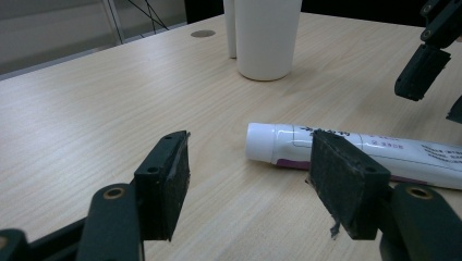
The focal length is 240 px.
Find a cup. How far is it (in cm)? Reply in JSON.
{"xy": [262, 20], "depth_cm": 24.0}
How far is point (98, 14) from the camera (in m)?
1.380
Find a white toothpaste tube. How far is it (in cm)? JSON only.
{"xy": [422, 162], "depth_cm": 14.7}
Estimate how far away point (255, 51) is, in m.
0.266
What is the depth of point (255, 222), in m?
0.145
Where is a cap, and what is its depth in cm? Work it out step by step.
Position in the image: (260, 132)
Edge pixels: (257, 160), (262, 124)
Apparent size = √((262 − 257)² + (160 − 124)²) = 36 px
Actual size ≈ 2.5 cm
Depth = focal length × actual size / apparent size = 240 × 2.5 / 36 = 16.7 cm
